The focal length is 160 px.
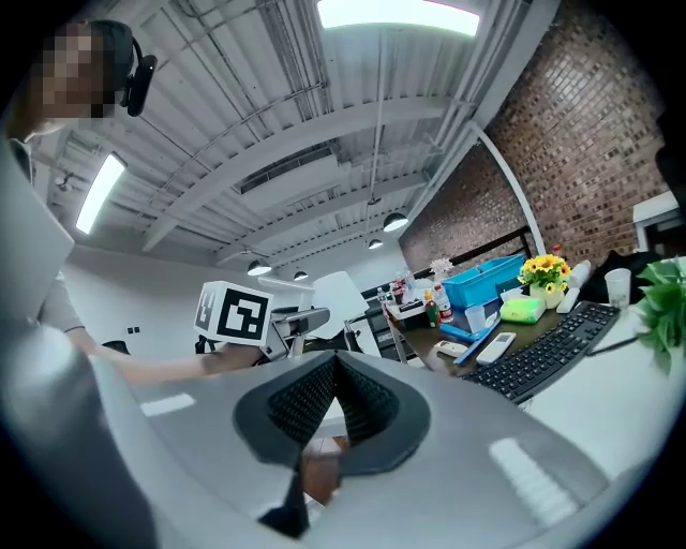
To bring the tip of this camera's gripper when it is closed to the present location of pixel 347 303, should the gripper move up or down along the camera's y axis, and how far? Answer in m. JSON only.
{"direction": "down", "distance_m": 0.060}

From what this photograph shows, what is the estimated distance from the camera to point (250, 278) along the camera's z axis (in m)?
4.97

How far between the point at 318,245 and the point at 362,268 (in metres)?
1.63

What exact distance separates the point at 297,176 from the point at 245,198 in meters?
0.80

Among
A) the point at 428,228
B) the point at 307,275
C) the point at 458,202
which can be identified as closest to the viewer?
the point at 458,202

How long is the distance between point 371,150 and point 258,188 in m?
1.80

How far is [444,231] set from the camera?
3.40m

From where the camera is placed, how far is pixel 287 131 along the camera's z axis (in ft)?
4.92

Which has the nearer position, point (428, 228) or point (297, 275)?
point (428, 228)

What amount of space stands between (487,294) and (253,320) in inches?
35.82

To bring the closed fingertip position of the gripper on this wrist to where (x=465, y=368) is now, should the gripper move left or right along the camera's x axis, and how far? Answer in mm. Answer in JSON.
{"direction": "right", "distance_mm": 326}

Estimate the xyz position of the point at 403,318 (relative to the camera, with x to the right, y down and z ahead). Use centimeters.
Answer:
(32.4, 24.0, 76.2)

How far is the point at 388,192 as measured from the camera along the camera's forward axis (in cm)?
327.8

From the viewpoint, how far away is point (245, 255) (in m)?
4.65

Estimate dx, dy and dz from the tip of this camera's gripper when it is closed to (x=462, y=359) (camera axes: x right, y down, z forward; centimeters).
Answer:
(34.1, 18.6, 23.7)

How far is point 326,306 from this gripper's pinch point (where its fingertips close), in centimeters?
46.9

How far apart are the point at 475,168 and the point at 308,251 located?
4772 millimetres

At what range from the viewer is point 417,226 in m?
4.63

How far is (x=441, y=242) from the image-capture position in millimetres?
3700

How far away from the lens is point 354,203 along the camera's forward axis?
3322 millimetres

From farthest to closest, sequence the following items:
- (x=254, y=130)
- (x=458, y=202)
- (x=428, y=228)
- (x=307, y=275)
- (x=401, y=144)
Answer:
(x=307, y=275) → (x=428, y=228) → (x=458, y=202) → (x=401, y=144) → (x=254, y=130)

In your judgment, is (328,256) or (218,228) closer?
(218,228)

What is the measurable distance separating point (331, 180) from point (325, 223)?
2232mm

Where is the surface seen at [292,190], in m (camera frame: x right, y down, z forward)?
(-0.692, -1.201, 2.222)

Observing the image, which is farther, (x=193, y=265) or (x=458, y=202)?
(x=193, y=265)

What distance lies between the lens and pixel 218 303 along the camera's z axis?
0.15m

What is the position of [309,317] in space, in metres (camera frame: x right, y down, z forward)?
(-0.046, 0.073, 0.245)
